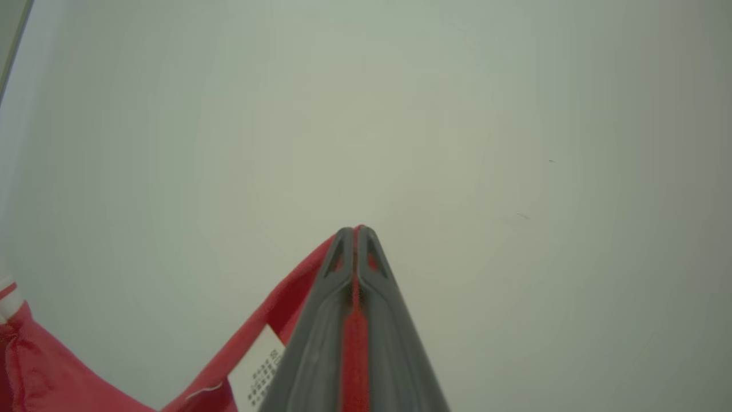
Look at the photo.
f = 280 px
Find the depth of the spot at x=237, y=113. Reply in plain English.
It's about 47.8 cm away.
